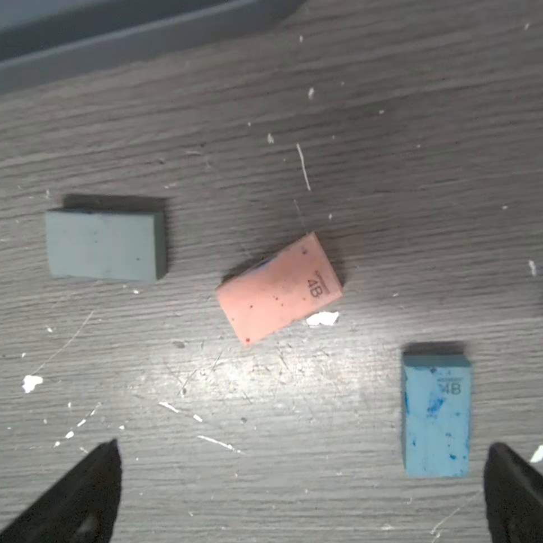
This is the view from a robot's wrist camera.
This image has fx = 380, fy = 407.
- To nudge the grey eraser seen at (100,246) with the gripper, which way should the gripper head, left or right, from the camera's view?
- Left.
- Imagine a barrier running down the left edge of the frame. Which would be nearer to it sideways, the grey eraser seen at (100,246) or the salmon eraser seen at (292,283)?
- The grey eraser.
